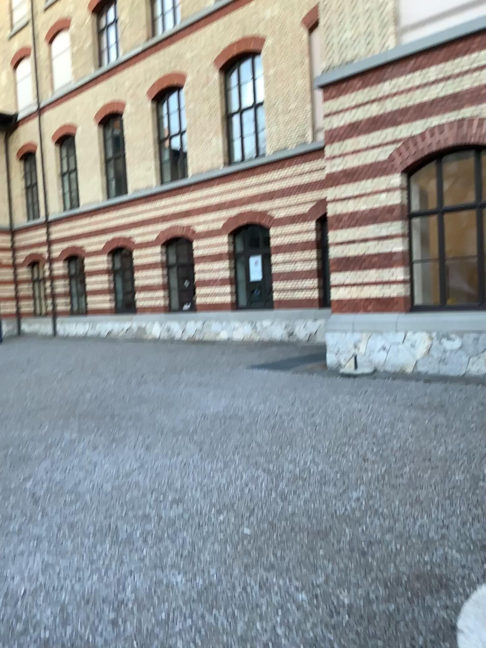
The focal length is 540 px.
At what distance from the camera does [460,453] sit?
452 cm

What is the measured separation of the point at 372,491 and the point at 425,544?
82cm

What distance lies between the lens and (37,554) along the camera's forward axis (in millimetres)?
3299

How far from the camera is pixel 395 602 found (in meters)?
2.59

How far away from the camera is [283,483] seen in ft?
13.8

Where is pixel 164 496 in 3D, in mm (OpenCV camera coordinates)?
(-588, 1361, 4086)

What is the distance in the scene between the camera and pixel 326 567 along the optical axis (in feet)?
9.69

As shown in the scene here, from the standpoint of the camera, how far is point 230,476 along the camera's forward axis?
4441 mm

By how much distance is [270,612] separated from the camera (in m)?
2.58

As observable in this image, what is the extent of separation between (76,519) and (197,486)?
95 centimetres

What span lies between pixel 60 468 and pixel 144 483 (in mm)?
934

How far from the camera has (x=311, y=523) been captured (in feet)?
11.5

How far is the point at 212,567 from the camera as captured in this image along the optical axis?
3.03m

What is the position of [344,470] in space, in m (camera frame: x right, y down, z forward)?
(0.83, 1.25, 4.38)

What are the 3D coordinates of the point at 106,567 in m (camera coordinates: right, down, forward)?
(-0.78, 1.44, 3.09)
